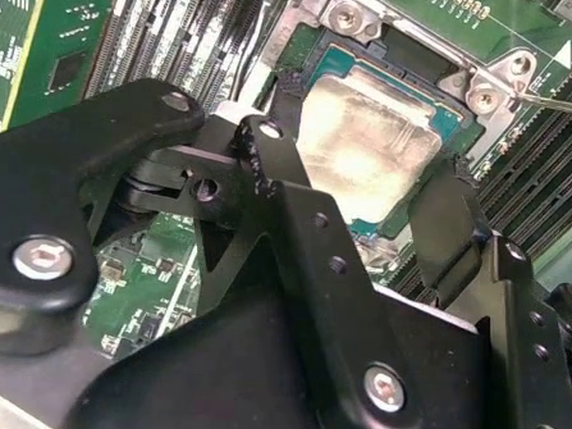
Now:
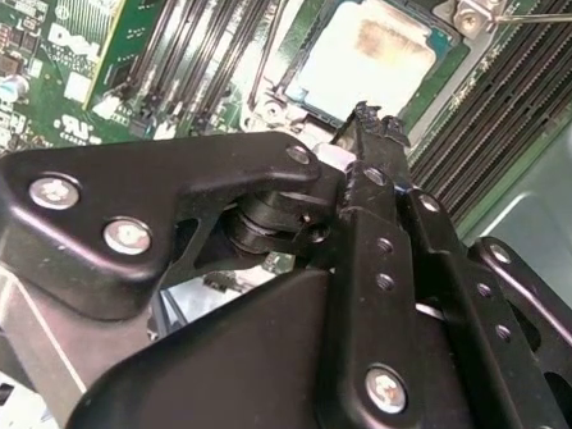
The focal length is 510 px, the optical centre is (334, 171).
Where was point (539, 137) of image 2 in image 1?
[569, 230]
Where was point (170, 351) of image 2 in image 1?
on the gripper
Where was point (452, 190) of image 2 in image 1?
hidden
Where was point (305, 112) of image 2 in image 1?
hidden
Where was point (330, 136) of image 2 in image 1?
hidden
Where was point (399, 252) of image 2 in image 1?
on the gripper
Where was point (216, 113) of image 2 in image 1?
hidden
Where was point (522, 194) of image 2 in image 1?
hidden
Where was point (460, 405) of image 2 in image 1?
on the gripper
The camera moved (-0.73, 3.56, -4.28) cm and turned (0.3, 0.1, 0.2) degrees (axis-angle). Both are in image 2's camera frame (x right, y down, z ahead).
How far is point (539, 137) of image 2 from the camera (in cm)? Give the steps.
Match in image 1: (569, 230)
Lens distortion: small
Without the rotation = (569, 230) rotated by (-0.3, -0.1, -0.2) degrees = (568, 232)
Parallax in y = 232 − 137 = 95 px
Pixels from centre = 232 − 171 = 61 px
Depth = (focal length × move down − pixels from centre × move ahead) / parallax = (510 × 3.56 − 61 × (-4.28)) / 95 = (1815.6 − (-261.08)) / 95 = 2076.68 / 95 = 21.9 cm
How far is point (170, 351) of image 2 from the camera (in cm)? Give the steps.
Match in image 1: it moves with the camera, so can't triangulate
Depth by eye ≈ 6.0 cm
